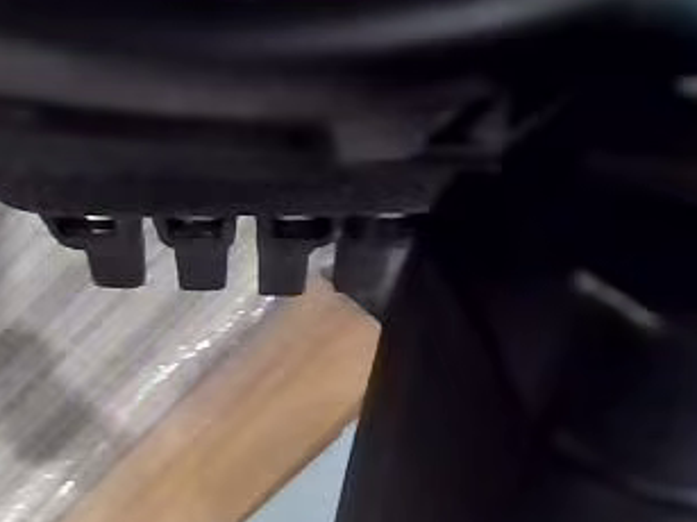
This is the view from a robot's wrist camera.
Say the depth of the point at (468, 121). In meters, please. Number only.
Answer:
0.059
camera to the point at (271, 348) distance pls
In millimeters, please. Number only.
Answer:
673
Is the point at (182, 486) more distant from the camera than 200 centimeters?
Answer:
no
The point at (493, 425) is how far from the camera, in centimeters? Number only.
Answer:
4.7
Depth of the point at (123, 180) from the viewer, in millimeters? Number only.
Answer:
72
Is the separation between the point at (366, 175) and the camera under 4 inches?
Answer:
yes
